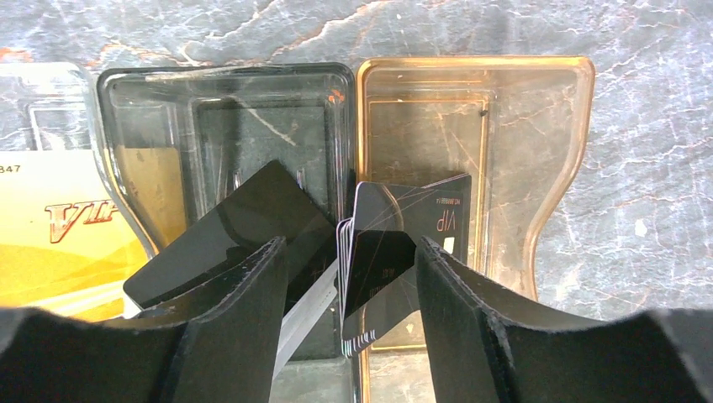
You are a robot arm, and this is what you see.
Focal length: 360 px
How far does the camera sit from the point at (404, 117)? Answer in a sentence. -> The point at (404, 117) is at a depth of 18.4 cm.
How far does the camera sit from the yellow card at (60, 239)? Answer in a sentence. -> The yellow card at (60, 239) is at a depth of 17.1 cm.
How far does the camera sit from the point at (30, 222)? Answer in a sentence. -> The point at (30, 222) is at a depth of 17.0 cm.
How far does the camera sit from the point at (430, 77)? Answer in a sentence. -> The point at (430, 77) is at a depth of 18.0 cm.
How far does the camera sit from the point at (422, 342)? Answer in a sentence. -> The point at (422, 342) is at a depth of 21.5 cm.
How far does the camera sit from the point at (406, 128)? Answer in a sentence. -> The point at (406, 128) is at a depth of 18.5 cm.
